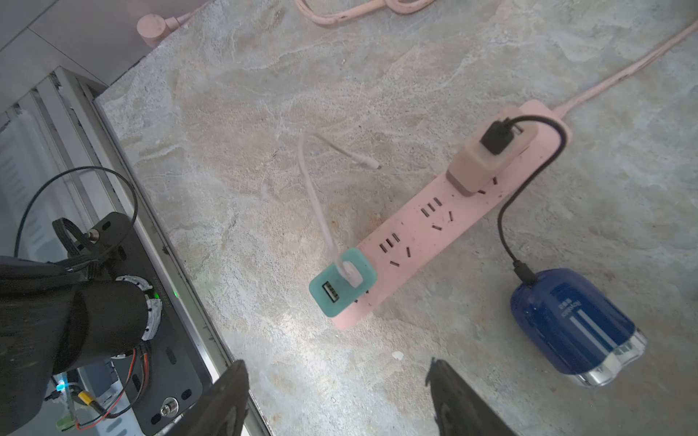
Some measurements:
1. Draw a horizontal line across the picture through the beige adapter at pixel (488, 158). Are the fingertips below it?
Yes.
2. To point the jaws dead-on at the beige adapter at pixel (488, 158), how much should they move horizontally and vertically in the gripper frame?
To line the gripper up with the beige adapter at pixel (488, 158) in its own frame, it should move 8.9 cm to the right and 5.8 cm up.
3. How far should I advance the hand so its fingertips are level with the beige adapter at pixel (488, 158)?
Still 8.8 cm.
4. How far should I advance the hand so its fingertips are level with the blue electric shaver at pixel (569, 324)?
Still 6.1 cm.
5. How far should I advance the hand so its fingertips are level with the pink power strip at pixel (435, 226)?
Still 11.0 cm.
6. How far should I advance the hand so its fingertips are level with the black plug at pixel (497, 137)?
Still 8.2 cm.
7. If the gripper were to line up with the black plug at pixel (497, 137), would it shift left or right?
Confirmed: right.
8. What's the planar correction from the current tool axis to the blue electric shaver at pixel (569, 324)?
Move the gripper 15.7 cm to the right and 3.9 cm down.
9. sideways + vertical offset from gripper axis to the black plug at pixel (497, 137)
The alignment correction needed for the black plug at pixel (497, 137) in the gripper's own frame is 8.8 cm to the right and 7.1 cm up.
